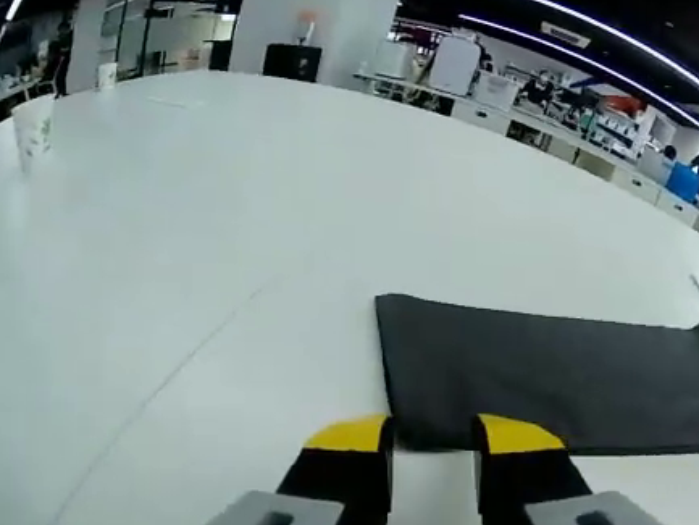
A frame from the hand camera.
Estimate how far the point at [213, 191] lies from the point at [622, 344] in the physical scene.
34.2 centimeters.
Measure the straight-line distance from the point at [425, 524] to the point at [317, 173].
31.0 centimeters.
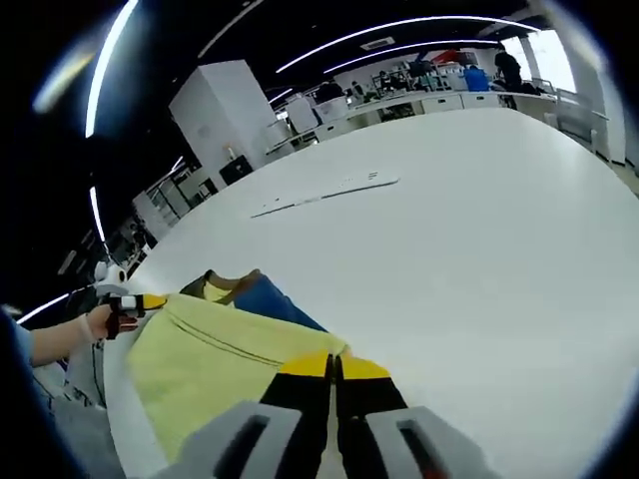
Estimate how far the point at [375, 131] lies from the point at [297, 111] in the physical scene.
181.8 centimeters.
Measure the straight-line distance from the point at [335, 328] to the point at [191, 347].
15.0 centimeters.
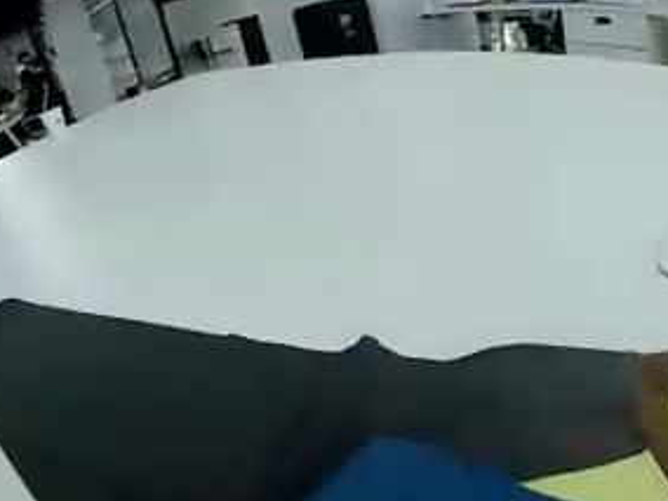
Estimate how far the point at [469, 323] lies from the point at [314, 128] in the physical scene.
40.2 centimeters.
Measure the straight-line distance from the point at [107, 179] to the point at [15, 41].
559.6 centimeters.
